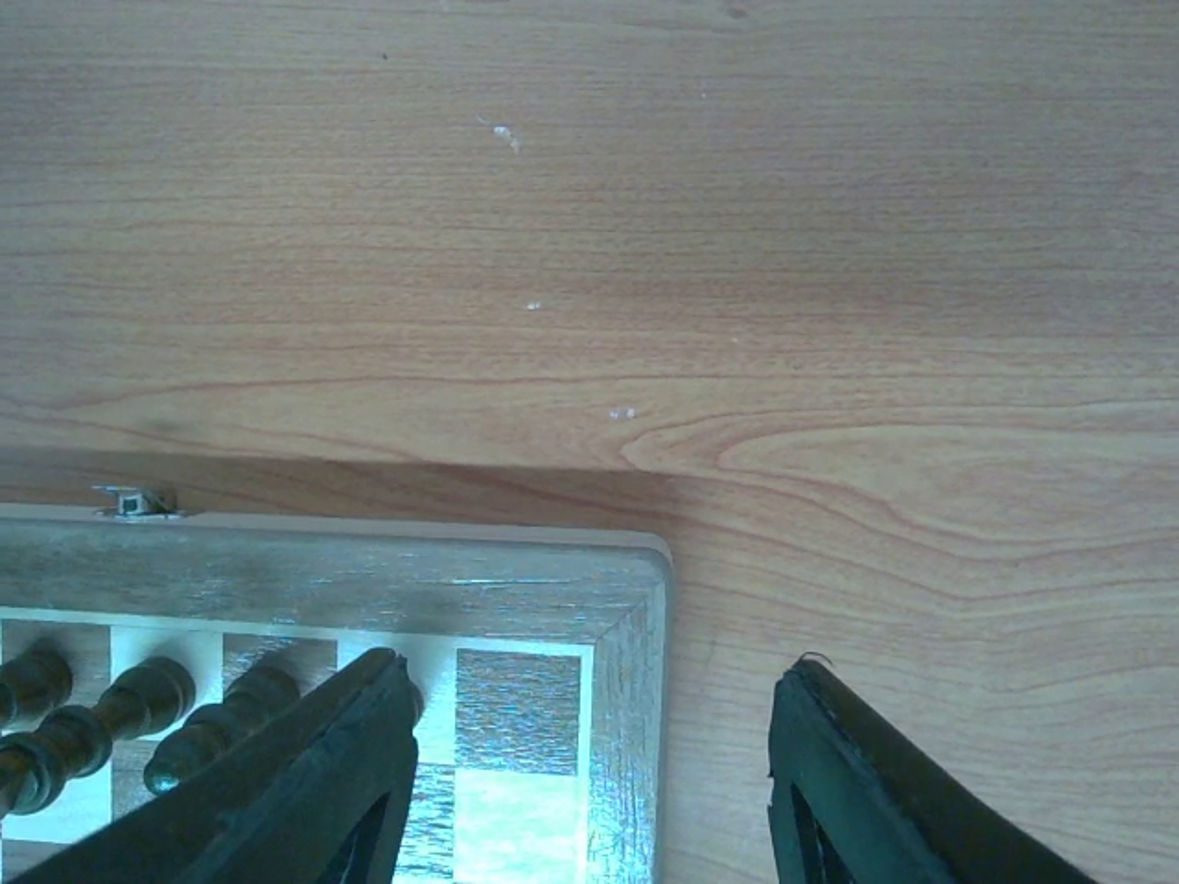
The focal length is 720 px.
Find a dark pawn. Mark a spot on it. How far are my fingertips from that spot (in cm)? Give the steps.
Where the fingertips would meet: pixel (598, 696), depth ≈ 9.5 cm
Dark pawn: pixel (264, 691), depth ≈ 17.3 cm
Ahead = object depth − fingertip depth = 17.3 − 9.5 = 7.8 cm
Right of the fingertips ≈ -8.0 cm
Down from the fingertips ≈ 2.7 cm
Distance = √(ahead² + right² + down²) = √(7.8² + (-8.0)² + 2.7²) = 11.5 cm
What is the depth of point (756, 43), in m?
0.188
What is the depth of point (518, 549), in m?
0.175
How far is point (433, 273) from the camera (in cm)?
19.8
